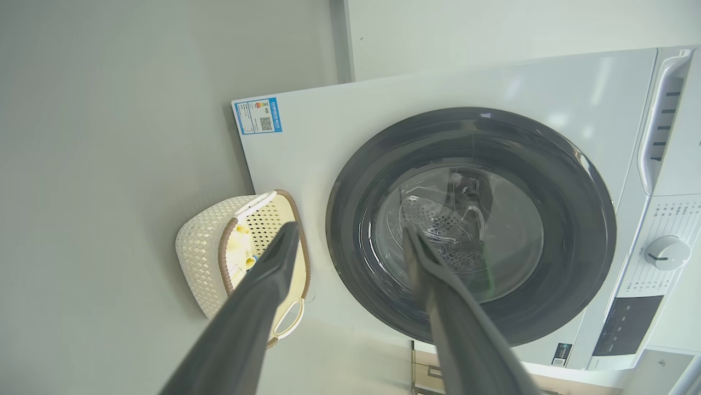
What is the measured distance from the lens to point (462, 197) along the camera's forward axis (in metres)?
0.50

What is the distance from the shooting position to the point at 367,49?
1029 millimetres

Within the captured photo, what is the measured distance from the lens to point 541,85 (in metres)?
0.38

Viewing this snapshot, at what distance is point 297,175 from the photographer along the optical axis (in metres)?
0.56

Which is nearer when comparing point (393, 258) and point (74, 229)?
point (74, 229)

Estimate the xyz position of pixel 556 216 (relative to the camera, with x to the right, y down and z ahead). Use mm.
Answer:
(334, 40, 419)

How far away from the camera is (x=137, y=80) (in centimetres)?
45.5

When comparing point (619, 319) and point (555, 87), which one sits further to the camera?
point (619, 319)

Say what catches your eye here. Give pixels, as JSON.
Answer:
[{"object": "control dial", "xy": [665, 253]}]

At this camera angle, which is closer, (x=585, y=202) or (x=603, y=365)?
(x=585, y=202)

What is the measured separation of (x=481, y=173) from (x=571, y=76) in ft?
0.60

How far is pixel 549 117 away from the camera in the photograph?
0.39 metres

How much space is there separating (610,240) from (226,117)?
0.78m

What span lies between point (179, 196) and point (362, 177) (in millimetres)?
361

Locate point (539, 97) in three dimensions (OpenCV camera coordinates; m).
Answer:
(0.281, -0.137, 0.384)

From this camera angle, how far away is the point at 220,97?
2.025ft

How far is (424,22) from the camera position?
940 millimetres

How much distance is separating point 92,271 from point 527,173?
67.3cm
